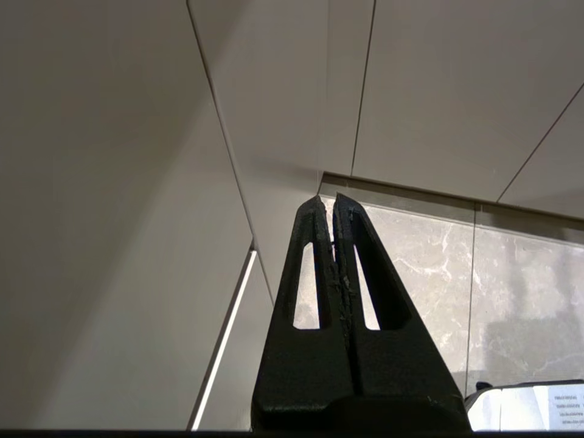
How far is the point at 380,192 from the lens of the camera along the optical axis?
1012mm

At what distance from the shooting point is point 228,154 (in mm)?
317

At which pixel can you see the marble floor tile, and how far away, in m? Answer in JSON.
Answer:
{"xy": [544, 291], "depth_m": 0.867}

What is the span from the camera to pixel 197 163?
0.27m

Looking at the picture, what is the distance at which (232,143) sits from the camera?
0.32m

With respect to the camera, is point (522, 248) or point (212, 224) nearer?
point (212, 224)

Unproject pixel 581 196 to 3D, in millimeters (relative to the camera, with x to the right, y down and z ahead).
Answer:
(570, -45, 771)

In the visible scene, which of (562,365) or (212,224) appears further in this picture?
(562,365)

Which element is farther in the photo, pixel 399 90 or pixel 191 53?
pixel 399 90

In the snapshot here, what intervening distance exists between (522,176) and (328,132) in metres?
0.40

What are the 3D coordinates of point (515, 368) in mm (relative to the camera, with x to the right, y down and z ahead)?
(463, 310, 806)

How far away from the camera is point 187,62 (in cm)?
22.7

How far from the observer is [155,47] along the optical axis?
0.636 ft

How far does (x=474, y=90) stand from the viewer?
640 millimetres

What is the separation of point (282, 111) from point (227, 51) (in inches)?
6.92

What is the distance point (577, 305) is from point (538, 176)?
32.0 centimetres

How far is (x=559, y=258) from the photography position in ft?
2.94
